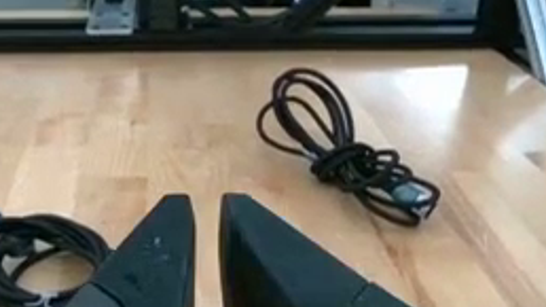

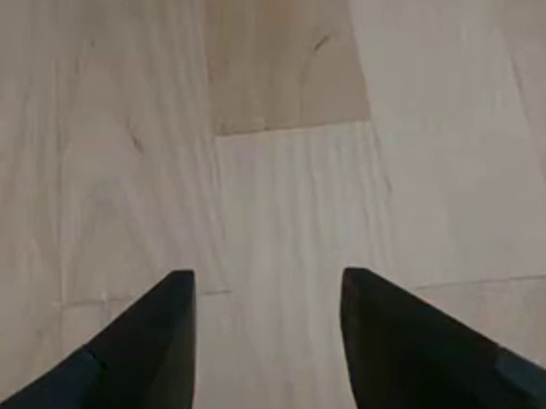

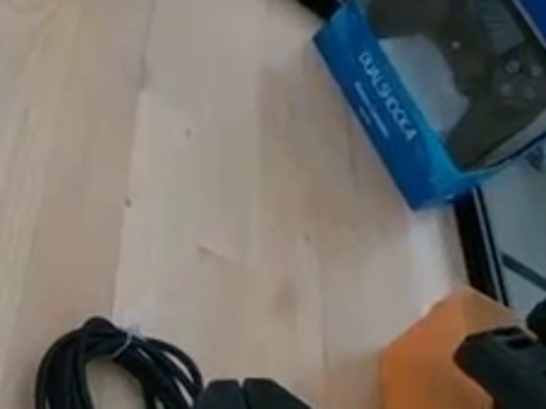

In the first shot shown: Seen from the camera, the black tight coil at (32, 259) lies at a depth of 381 millimeters.
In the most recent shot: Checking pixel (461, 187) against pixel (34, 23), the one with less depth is pixel (34, 23).
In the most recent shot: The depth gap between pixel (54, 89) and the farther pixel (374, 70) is 203 millimeters.
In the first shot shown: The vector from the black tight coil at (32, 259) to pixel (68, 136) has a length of 178 millimeters.
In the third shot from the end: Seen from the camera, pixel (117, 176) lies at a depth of 488 millimeters.
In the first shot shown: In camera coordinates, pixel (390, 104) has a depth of 643 millimeters.
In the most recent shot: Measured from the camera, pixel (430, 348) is 450 millimeters away.
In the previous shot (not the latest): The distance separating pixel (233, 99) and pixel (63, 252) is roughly 66 millimeters.
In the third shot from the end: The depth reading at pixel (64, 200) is 452 millimeters.
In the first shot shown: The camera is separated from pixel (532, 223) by 474 millimeters.
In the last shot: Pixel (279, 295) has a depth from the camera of 454 millimeters.
